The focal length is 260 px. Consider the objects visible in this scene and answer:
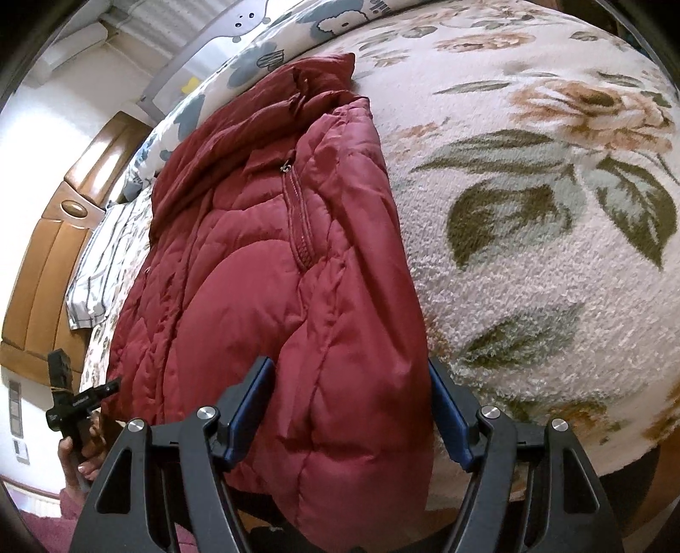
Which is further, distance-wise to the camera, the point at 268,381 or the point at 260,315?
the point at 260,315

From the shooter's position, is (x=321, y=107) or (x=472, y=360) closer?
(x=472, y=360)

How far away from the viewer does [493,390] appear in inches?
3.72

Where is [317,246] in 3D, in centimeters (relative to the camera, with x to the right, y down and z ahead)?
(-1.6, -2.5, 14.6)

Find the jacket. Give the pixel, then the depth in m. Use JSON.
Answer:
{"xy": [264, 255], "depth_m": 0.162}

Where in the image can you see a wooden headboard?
(47, 255)

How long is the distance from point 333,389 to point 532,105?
24.2 cm

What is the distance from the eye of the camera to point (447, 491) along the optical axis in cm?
8.7

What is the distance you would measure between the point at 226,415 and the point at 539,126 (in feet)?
0.80

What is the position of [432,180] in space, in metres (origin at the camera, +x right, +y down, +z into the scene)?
(0.057, -0.072, 0.153)

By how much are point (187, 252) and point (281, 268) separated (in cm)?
16.7

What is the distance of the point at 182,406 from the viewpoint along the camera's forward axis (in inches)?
5.62

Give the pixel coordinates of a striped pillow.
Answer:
[102, 264]

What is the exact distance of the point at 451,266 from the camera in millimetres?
126

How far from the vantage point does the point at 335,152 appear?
16.1 centimetres

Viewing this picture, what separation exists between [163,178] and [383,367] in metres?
0.51

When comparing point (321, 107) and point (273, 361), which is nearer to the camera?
point (273, 361)

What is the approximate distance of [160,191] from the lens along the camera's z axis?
1.223 ft

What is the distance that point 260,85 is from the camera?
0.852 ft

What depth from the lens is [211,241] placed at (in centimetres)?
21.2
